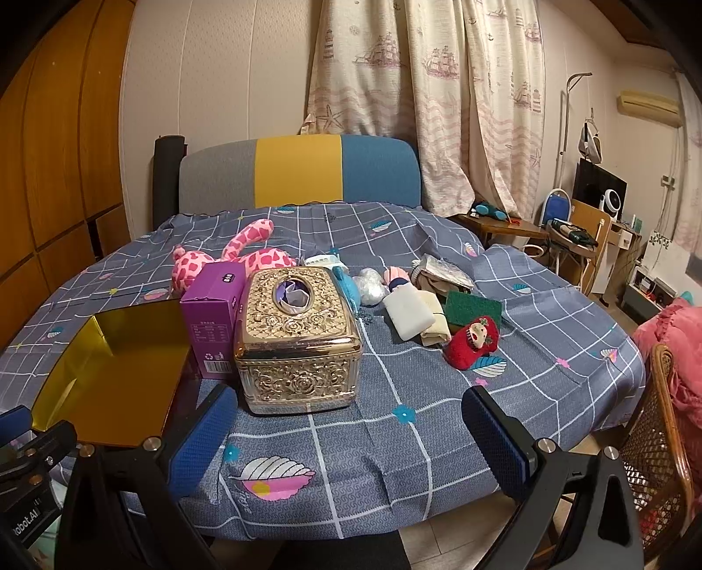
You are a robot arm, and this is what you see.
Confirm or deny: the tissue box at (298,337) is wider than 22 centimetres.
no
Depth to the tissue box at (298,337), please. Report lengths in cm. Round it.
approximately 23 centimetres
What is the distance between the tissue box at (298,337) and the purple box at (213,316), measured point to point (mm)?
approximately 109 millimetres
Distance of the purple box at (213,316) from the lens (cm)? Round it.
approximately 27 centimetres
